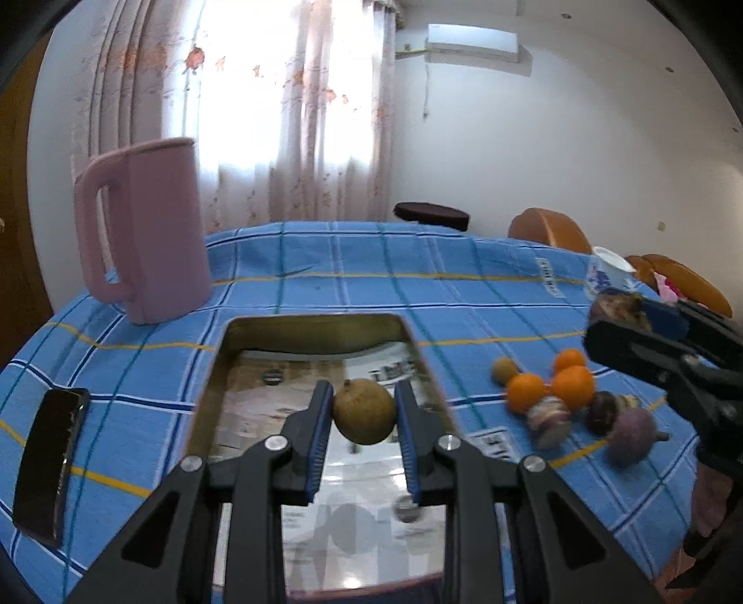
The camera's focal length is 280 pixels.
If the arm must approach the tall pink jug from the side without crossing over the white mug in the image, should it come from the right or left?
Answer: left
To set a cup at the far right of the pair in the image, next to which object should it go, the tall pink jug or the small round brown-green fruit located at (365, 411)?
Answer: the small round brown-green fruit
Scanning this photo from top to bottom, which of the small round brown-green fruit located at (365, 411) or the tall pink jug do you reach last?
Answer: the small round brown-green fruit
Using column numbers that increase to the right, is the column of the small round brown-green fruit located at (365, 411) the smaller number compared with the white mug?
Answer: yes
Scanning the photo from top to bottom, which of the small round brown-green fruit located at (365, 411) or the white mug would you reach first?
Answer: the white mug
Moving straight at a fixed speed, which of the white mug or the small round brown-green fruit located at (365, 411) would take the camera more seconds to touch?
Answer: the white mug
